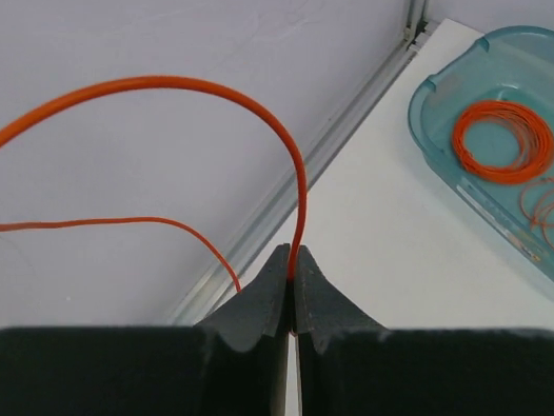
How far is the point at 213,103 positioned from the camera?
400 mm

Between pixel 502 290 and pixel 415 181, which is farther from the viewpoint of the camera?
pixel 415 181

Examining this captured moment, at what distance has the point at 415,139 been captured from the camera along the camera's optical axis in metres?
0.49

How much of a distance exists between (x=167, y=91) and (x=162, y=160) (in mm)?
69

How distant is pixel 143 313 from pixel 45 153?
289mm

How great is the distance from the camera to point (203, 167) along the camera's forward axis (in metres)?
0.45

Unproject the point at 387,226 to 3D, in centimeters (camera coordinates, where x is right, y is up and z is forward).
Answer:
(14.5, -2.5, 53.6)

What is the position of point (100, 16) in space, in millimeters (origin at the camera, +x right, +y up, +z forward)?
(-110, 120, 261)

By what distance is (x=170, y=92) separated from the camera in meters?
0.35

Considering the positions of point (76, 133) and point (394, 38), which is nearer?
point (76, 133)

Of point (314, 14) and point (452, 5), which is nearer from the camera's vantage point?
point (314, 14)

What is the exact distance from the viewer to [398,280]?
0.51 metres

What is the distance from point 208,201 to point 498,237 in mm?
365

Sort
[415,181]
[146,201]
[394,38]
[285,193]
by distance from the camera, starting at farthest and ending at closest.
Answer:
[394,38]
[285,193]
[415,181]
[146,201]

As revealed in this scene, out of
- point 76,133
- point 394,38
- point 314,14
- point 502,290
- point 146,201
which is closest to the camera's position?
point 76,133

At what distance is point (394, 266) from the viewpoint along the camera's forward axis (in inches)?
20.27

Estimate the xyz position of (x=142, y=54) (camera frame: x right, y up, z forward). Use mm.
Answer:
(-97, 111, 302)

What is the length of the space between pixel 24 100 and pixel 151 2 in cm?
10.5

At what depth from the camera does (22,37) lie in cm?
23.3

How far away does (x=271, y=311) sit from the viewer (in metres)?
0.09

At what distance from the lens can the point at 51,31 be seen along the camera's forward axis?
0.24 meters

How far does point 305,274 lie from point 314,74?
460mm

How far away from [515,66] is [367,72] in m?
0.21
